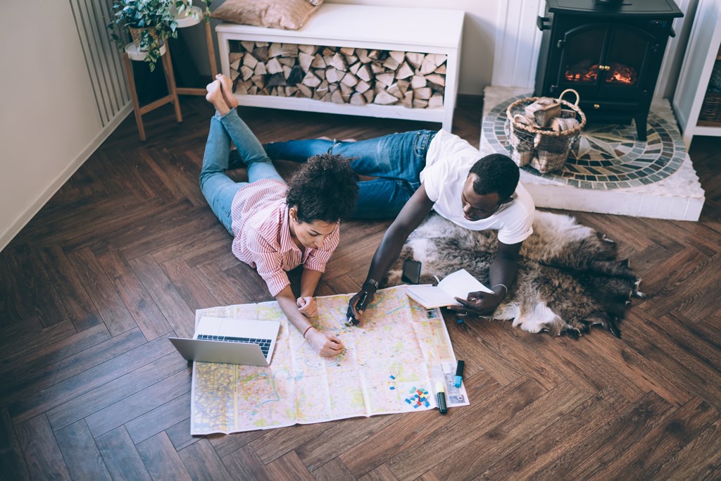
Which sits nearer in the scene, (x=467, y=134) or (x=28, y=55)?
(x=28, y=55)

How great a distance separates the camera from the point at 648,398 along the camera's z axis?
1988 mm

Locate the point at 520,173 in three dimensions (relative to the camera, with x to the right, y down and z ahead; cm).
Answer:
(75, -31, 289)

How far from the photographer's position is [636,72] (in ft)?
9.70

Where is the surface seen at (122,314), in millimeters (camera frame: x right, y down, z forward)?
(-887, 275, 2305)

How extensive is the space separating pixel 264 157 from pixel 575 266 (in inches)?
56.9

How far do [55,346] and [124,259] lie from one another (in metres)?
0.50

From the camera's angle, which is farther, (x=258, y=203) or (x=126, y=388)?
(x=258, y=203)

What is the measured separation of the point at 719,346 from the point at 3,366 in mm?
2452

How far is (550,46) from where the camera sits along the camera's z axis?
2947mm

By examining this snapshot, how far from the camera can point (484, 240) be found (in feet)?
8.56

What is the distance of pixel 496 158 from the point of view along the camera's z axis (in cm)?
201

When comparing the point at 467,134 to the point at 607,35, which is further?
the point at 467,134

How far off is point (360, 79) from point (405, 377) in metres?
1.78

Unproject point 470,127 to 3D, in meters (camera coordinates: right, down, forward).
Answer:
(0.61, -0.63, 3.43)

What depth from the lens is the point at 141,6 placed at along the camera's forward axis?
290 cm

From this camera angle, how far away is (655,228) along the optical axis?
2.72m

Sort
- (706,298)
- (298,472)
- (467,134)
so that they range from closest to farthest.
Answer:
(298,472) → (706,298) → (467,134)

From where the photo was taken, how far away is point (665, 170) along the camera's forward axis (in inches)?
112

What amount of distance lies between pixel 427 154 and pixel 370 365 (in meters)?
0.90

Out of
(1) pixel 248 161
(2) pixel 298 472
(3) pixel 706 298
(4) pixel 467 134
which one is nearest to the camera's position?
(2) pixel 298 472

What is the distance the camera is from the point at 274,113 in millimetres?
3582

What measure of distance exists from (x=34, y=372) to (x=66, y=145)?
135 centimetres
